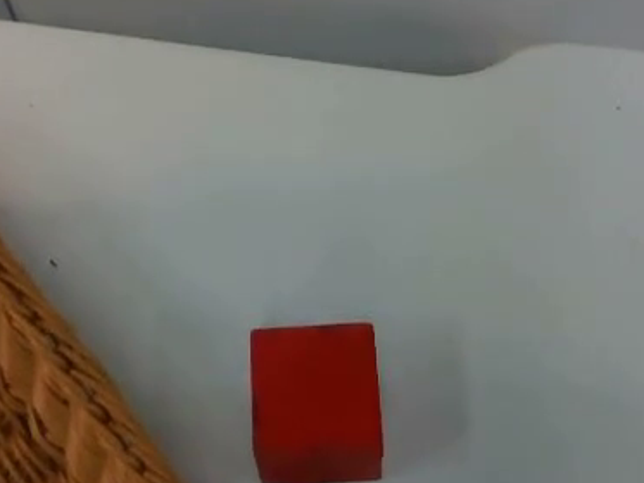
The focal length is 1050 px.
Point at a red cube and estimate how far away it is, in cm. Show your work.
Position in the image: (315, 373)
Edge pixels: (312, 327), (320, 482)
Size in pixels = √((320 - 312)² + (482 - 327)²) = 155 px
True size ≈ 6.2 cm
Distance from the camera = focal length · true size / size in pixels = 1050 · 6.2 / 155 = 42.0 cm
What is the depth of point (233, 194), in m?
0.48
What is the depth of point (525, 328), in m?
0.45
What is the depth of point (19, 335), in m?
0.39
